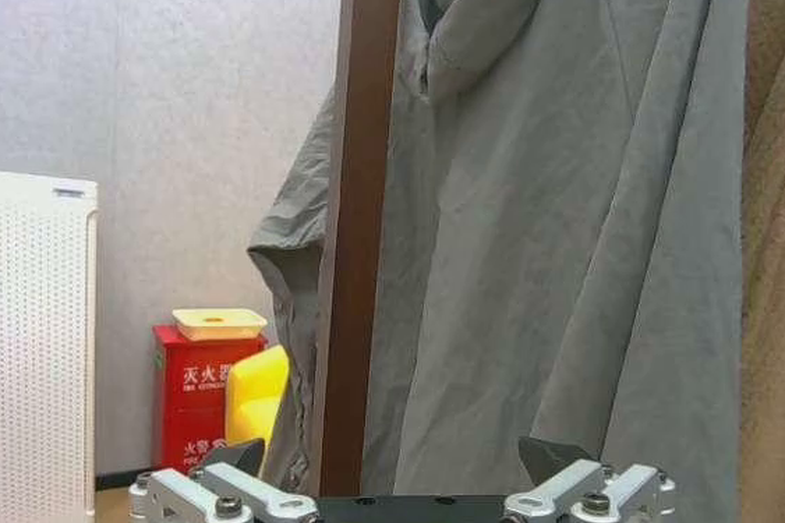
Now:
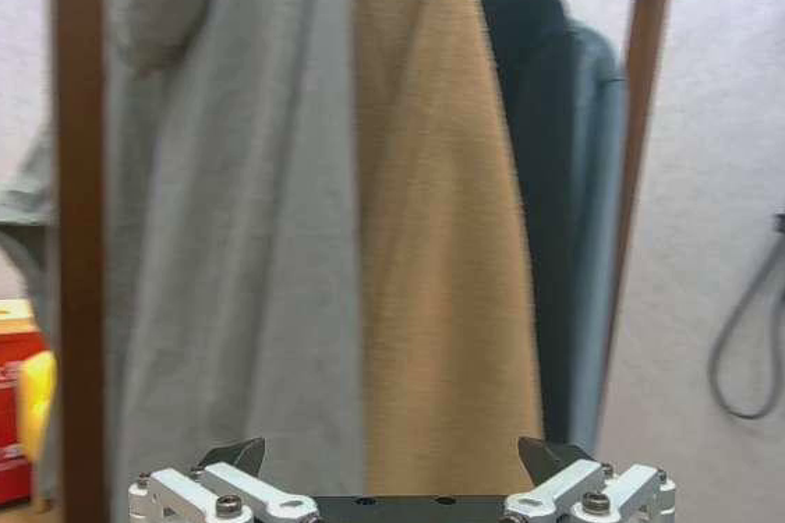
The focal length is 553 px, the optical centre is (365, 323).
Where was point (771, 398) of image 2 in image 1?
out of view
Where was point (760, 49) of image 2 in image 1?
out of view
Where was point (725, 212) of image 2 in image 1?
out of view
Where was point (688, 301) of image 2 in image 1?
out of view
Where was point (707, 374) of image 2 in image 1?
out of view
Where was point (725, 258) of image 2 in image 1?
out of view
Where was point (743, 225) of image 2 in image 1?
out of view
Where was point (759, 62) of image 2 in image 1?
out of view
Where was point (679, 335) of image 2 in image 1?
out of view
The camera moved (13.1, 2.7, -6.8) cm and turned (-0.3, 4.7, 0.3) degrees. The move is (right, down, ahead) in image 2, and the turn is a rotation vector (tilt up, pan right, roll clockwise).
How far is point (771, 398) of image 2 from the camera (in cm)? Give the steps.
Same point in image 1: out of view, so can't triangulate
Depth ≈ 119.1 cm
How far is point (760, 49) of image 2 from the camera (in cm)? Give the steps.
Same point in image 1: out of view, so can't triangulate
Depth ≈ 115.5 cm
